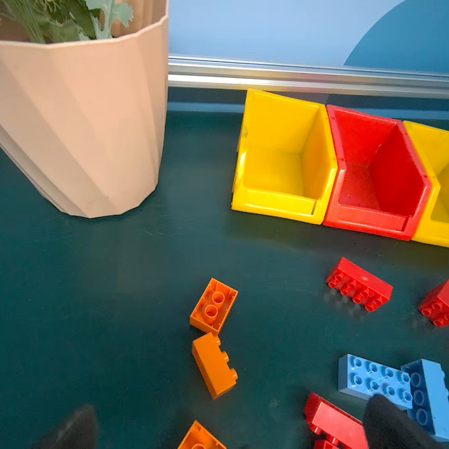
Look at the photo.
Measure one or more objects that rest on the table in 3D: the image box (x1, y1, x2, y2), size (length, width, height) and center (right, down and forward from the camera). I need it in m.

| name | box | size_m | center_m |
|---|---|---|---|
| orange toy brick | [190, 278, 238, 336] | [0.051, 0.032, 0.023] | [-0.012, 0.085, 0.270] |

